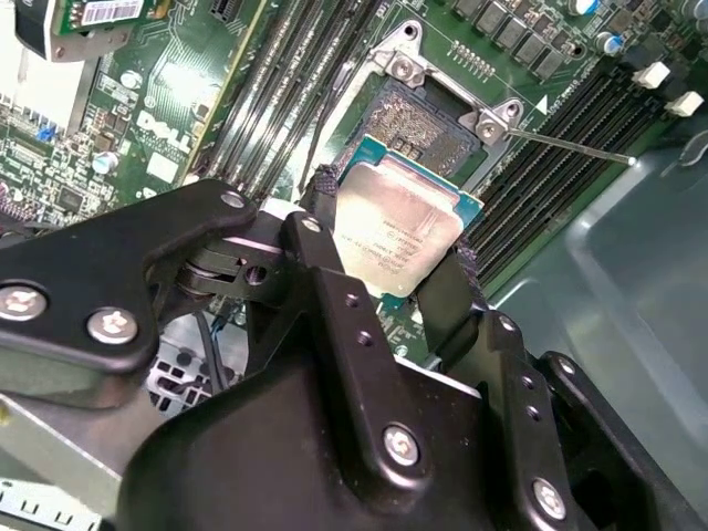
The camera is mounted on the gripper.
hey which is further back, the point at [623, 120] or the point at [297, 363] the point at [623, 120]
How far does the point at [340, 94] lie from the point of view of this shot in centimetres? Roughly is fine. 19 centimeters
Under 9 centimeters from the camera, the point at [540, 147]? no
What's the camera's distance to the point at [485, 202] in centimetres? Roughly is fine. 21 centimeters
The point at [689, 139] is how far from the camera in centimetres? Roughly is fine. 18 centimeters
Estimate the camera's range to the point at [299, 175]. I need it in centimetres. Roughly is fine. 21 centimeters
How far is the point at [297, 363] from the point at [299, 175] in centimetres? Roughly is fine. 15 centimeters
